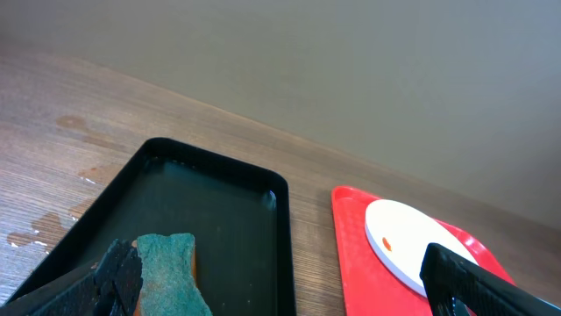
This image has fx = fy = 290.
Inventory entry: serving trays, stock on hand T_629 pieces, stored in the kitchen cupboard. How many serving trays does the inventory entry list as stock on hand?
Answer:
The entry lists T_629 pieces.
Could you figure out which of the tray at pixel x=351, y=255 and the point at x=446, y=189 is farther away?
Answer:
The point at x=446, y=189.
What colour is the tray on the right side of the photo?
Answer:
The tray on the right is red.
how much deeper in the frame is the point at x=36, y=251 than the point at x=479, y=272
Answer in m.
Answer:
About 0.159 metres.
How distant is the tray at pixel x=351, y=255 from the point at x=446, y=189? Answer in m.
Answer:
About 0.446 metres.
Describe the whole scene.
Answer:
A wooden table stands against a plain greyish wall. On the left is a black tray with a dull green, cloth-like item in it, and on the right is a red tray with a white, rounded object on it. Black gripper fingers reach in at the bottom left and bottom right.
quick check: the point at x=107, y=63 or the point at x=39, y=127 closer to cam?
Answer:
The point at x=39, y=127.
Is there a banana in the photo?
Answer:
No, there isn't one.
